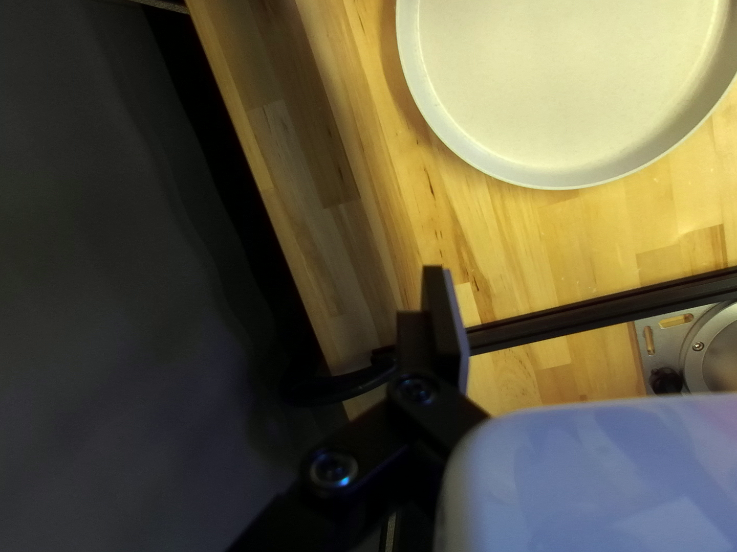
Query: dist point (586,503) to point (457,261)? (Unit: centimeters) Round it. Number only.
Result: 42
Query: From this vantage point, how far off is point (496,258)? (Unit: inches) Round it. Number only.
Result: 19
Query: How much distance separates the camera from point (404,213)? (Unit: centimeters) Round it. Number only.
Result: 47
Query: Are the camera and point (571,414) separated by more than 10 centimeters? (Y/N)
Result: N
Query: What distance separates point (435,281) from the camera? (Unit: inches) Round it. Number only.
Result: 5
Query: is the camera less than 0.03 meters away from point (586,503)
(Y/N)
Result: N
